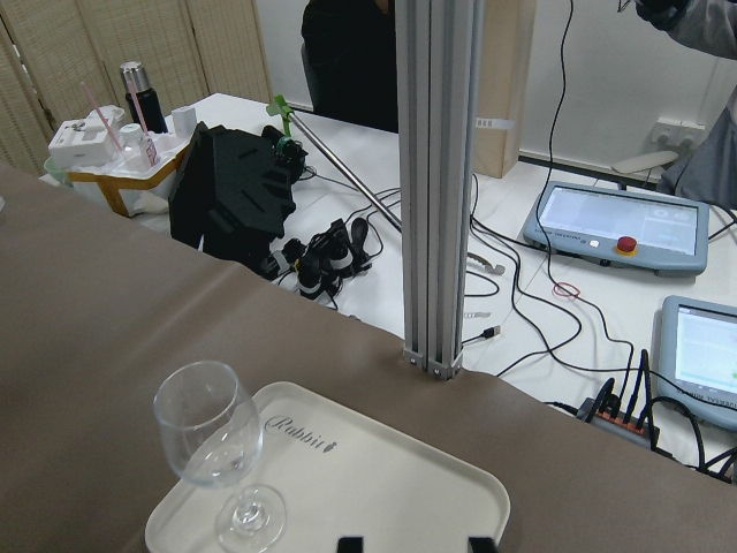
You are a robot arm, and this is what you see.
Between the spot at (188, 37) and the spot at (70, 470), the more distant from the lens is the spot at (188, 37).
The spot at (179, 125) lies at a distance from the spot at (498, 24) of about 71 centimeters.
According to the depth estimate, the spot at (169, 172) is 113 centimeters from the camera.
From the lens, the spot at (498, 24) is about 101 centimeters away.
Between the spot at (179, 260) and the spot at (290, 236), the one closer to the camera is the spot at (179, 260).
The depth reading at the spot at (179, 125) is 120 centimeters.
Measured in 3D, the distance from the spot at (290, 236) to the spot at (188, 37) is 160 centimeters.
